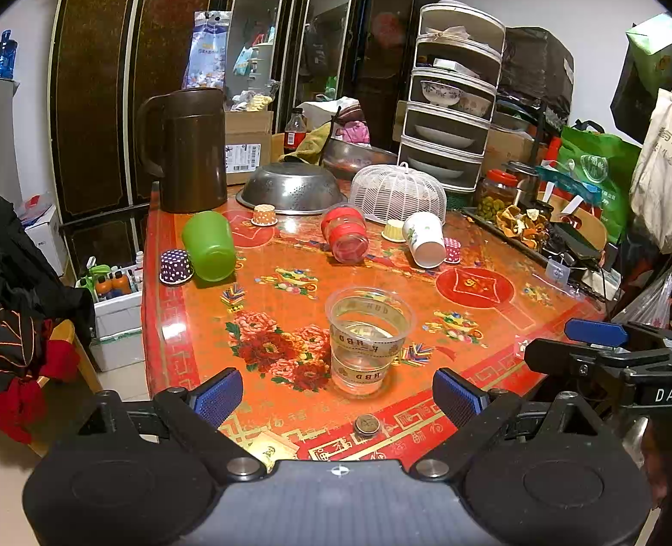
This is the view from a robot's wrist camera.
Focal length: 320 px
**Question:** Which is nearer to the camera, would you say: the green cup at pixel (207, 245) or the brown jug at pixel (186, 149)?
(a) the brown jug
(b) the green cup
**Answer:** (b) the green cup

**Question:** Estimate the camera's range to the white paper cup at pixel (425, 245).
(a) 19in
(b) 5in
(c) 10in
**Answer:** (a) 19in

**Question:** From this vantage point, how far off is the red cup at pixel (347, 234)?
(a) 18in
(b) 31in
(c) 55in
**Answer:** (a) 18in

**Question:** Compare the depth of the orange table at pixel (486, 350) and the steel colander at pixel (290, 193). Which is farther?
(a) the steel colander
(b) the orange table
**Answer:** (a) the steel colander

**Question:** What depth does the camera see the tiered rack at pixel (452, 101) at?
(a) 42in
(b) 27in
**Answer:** (b) 27in

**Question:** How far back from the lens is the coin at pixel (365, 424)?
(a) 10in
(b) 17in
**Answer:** (a) 10in

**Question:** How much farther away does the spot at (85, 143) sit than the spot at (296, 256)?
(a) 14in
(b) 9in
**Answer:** (a) 14in

